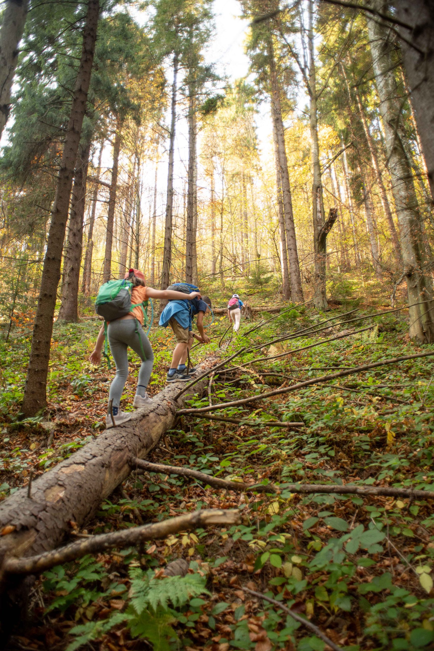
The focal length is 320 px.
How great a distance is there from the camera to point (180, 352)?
5.37 m

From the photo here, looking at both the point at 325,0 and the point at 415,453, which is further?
the point at 415,453

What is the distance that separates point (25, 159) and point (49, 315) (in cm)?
931

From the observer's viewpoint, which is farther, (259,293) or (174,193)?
(259,293)

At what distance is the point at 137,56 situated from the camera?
1227 cm

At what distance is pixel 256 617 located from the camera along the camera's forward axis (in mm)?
1789

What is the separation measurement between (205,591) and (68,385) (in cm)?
544

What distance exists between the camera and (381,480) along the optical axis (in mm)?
2865

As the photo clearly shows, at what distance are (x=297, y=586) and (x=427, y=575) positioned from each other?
26.2 inches

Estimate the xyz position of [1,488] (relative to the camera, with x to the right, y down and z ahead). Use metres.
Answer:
(-1.99, 1.51, 2.94)

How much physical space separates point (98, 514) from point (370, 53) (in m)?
7.99

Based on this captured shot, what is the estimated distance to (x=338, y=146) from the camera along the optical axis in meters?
17.9

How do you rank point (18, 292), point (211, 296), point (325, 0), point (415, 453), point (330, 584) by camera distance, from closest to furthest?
1. point (325, 0)
2. point (330, 584)
3. point (415, 453)
4. point (18, 292)
5. point (211, 296)

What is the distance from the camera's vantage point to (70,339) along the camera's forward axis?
10156 mm

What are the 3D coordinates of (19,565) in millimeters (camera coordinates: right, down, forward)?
(-1080, 1311, 1743)

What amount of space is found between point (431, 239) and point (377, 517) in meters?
6.32

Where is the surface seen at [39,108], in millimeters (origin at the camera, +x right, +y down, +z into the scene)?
(-6129, -7505, 11031)

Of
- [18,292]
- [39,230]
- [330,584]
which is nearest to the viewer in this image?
[330,584]

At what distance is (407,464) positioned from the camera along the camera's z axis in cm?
267

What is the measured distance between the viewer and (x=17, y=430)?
4566 millimetres

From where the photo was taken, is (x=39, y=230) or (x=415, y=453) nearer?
(x=415, y=453)

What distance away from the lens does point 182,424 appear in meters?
4.37

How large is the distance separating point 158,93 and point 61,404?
13.9m
